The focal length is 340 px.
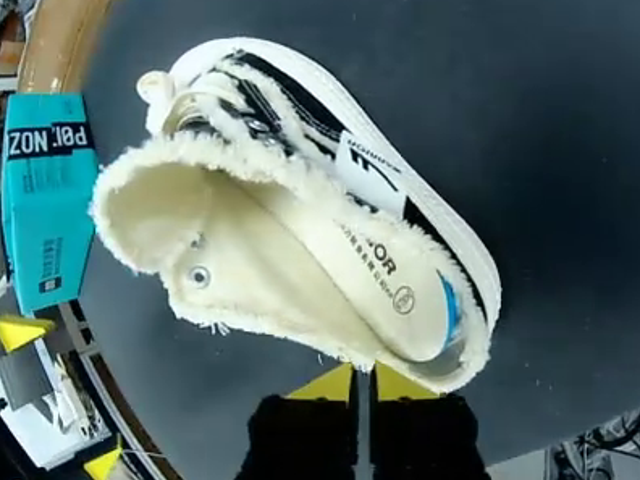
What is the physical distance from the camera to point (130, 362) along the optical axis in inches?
18.61

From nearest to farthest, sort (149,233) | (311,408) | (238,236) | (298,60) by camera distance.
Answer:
(311,408)
(149,233)
(238,236)
(298,60)

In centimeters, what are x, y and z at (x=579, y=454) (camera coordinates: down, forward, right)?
(63.7, 61.3, 72.0)

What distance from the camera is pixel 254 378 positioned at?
0.285 meters

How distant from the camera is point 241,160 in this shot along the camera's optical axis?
0.099m

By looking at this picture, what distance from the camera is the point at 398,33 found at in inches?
6.40

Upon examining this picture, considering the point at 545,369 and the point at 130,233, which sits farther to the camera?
the point at 545,369

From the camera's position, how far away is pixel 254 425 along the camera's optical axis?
6.8cm

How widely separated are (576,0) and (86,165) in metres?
0.543

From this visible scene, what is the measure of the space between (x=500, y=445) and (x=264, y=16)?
1.131 feet

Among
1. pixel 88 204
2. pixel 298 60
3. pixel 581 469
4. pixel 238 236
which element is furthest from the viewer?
pixel 581 469

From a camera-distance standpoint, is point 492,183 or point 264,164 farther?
point 492,183

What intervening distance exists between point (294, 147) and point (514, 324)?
145 millimetres

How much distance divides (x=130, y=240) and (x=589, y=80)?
0.219 meters

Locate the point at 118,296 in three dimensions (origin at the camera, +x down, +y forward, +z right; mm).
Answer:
(83, 434, -299)

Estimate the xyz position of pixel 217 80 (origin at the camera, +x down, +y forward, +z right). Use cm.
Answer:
(-8.0, 15.4, -5.4)

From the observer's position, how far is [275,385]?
0.271m

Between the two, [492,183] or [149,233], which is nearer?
[149,233]

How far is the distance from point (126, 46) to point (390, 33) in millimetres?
360

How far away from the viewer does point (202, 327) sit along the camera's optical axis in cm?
31.2

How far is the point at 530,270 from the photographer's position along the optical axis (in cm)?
15.0

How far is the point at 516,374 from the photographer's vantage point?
162mm

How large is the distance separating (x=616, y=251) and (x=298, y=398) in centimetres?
16.2
